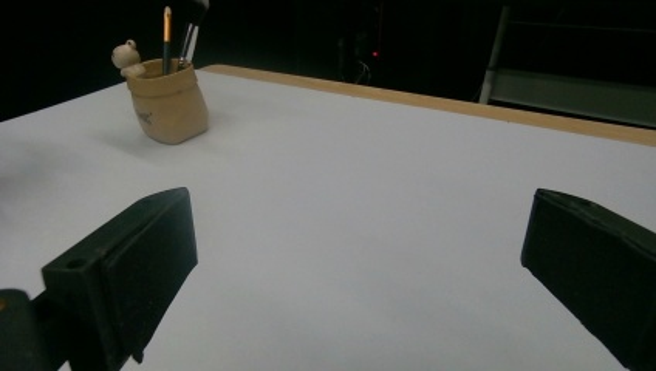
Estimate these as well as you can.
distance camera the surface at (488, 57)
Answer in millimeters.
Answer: 1498 millimeters
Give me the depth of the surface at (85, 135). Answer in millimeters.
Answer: 409 millimeters
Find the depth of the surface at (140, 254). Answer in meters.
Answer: 0.066 meters
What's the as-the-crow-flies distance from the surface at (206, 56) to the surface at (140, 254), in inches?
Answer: 54.6 inches
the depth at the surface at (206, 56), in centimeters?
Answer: 128.2 centimeters
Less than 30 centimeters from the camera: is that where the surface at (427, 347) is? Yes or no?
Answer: yes
